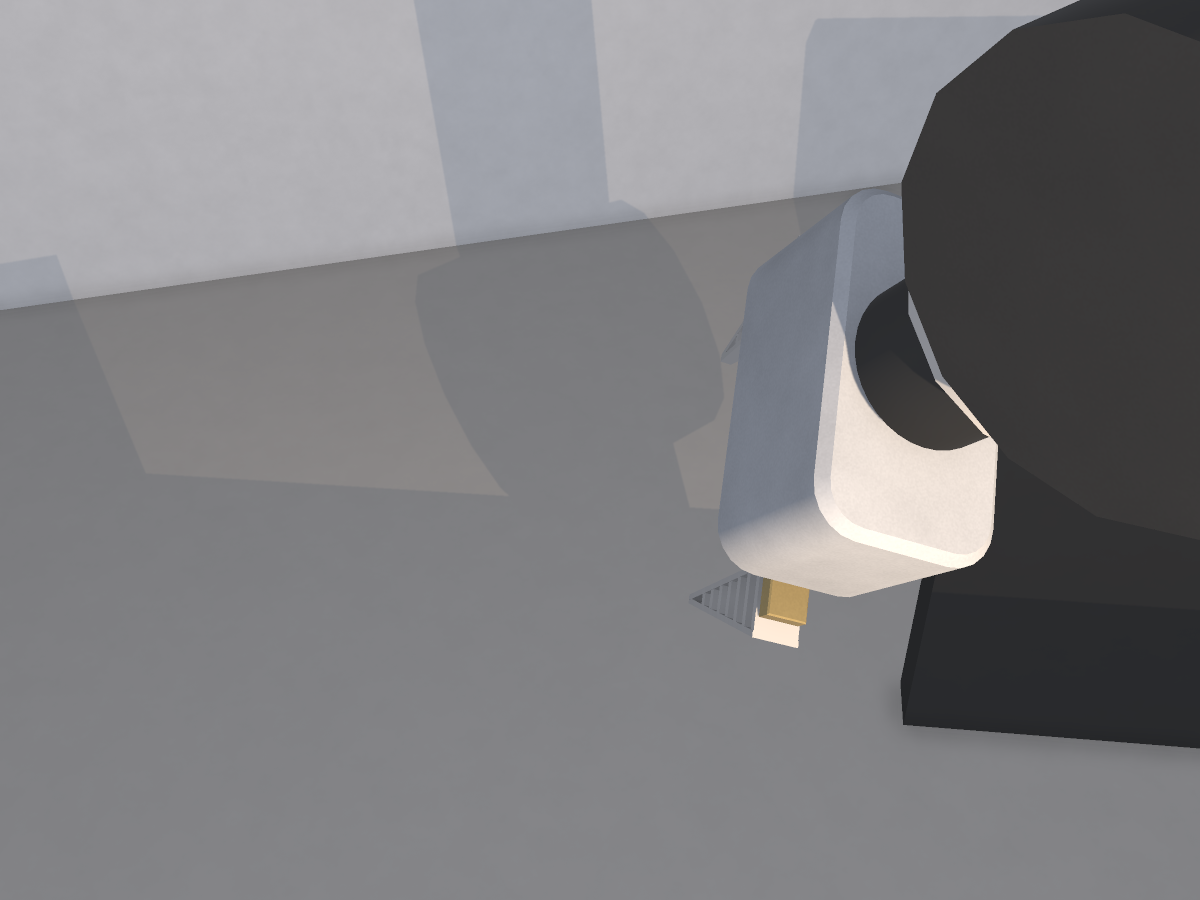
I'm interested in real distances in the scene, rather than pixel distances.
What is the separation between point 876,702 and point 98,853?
3.742 feet

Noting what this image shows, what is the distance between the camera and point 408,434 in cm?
242.2

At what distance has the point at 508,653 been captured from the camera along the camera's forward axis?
6.644 feet

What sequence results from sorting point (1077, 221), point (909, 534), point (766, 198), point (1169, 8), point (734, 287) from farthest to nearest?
point (766, 198) > point (734, 287) > point (909, 534) > point (1077, 221) > point (1169, 8)

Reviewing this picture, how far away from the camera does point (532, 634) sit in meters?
2.052

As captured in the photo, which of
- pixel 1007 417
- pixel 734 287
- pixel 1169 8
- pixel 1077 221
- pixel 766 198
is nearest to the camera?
pixel 1169 8

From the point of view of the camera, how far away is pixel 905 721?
74.48 inches

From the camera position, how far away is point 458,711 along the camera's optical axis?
194.5 centimetres

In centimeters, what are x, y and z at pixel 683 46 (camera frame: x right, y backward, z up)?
(17.6, -269.5, 84.9)

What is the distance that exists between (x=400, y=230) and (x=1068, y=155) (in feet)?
8.873

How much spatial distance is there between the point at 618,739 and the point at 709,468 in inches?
23.93

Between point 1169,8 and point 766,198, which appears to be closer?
point 1169,8

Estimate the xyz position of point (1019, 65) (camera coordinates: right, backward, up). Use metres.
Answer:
(0.073, -0.224, 0.067)

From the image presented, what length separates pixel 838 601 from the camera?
6.838 feet

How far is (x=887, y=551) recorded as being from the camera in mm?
343

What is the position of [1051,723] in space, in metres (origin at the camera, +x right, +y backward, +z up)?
(0.654, -1.855, -0.396)

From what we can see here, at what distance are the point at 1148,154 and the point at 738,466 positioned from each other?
187 mm

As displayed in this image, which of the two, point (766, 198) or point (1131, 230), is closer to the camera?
point (1131, 230)

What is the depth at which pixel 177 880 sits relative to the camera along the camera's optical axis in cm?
175.0

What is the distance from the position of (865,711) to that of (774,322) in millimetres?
1632

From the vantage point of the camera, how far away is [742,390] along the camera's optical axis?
15.60 inches

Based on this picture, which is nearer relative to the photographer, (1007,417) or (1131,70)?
(1131,70)

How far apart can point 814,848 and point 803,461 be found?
153.1 centimetres
